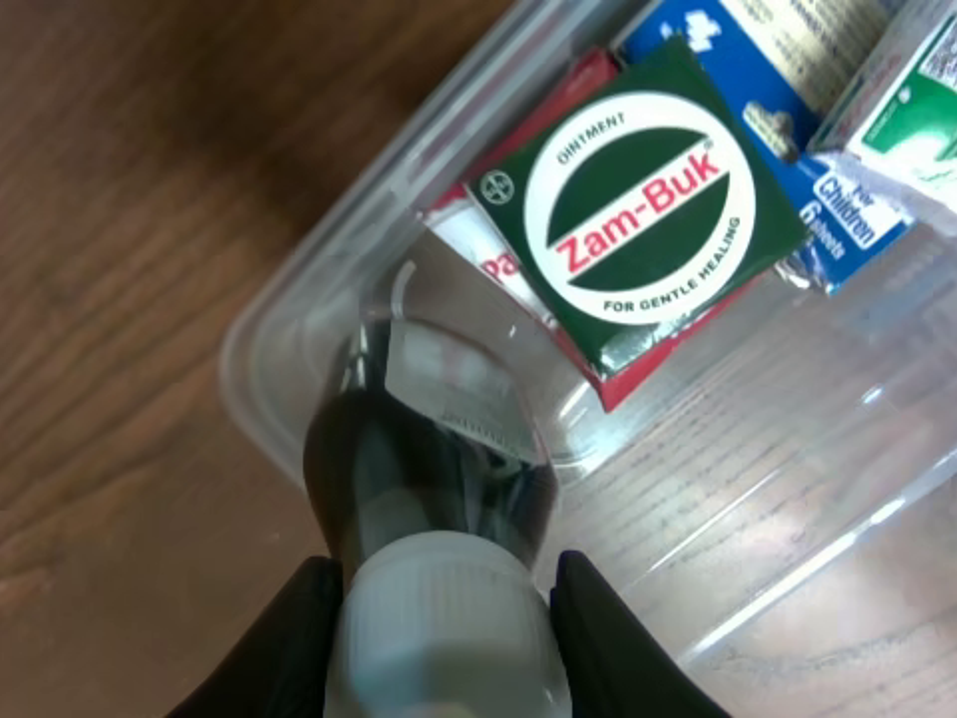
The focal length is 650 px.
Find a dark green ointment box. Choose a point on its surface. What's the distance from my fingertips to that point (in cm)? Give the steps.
Where the fingertips would meet: at (421, 589), depth ≈ 9.5 cm
Dark green ointment box: at (642, 212), depth ≈ 15.8 cm
Forward = object depth - fingertip depth = 15.8 - 9.5 = 6.3 cm
Right of the fingertips ≈ 5.4 cm
Down from the fingertips ≈ -7.0 cm
Total distance = √(forward² + right² + down²) = √(6.3² + 5.4² + (-7.0)²) = 10.9 cm
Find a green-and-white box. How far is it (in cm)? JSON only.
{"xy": [944, 126], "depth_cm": 16.0}
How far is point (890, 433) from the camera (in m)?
0.234
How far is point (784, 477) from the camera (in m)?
0.241
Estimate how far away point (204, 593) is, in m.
0.272
